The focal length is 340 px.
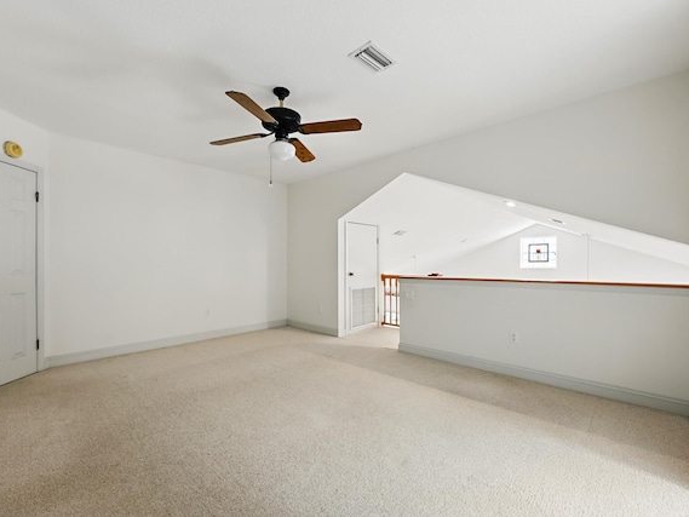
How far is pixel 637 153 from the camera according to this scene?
8.89 feet

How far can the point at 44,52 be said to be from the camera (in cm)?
224

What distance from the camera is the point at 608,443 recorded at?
220cm

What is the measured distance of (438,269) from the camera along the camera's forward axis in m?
8.88

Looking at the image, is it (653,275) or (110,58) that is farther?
(653,275)

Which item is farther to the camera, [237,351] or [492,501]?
[237,351]

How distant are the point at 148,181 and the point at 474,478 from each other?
477 centimetres

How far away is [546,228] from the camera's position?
27.1 ft

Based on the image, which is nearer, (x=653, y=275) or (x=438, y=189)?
(x=438, y=189)

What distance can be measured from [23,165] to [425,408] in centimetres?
450

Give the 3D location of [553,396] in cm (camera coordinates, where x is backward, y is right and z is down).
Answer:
(-294, 182, 120)

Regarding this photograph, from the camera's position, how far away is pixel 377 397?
2.92 m

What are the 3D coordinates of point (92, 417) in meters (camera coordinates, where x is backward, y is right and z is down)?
(-2.54, -1.92, 1.21)

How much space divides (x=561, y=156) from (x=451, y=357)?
237 cm

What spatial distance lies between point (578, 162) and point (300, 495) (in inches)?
131

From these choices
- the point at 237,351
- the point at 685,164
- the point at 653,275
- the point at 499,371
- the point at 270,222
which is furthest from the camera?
the point at 653,275

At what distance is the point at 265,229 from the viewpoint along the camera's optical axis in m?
5.77

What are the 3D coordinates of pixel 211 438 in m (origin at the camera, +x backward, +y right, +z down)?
(-2.23, -0.89, 1.20)

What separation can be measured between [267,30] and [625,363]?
370 cm

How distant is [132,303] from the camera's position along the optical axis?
170 inches

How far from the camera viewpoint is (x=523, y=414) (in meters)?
2.60

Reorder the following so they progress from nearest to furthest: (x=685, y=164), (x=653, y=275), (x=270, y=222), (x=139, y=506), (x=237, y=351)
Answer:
(x=139, y=506) < (x=685, y=164) < (x=237, y=351) < (x=270, y=222) < (x=653, y=275)

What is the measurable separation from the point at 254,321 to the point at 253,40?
171 inches
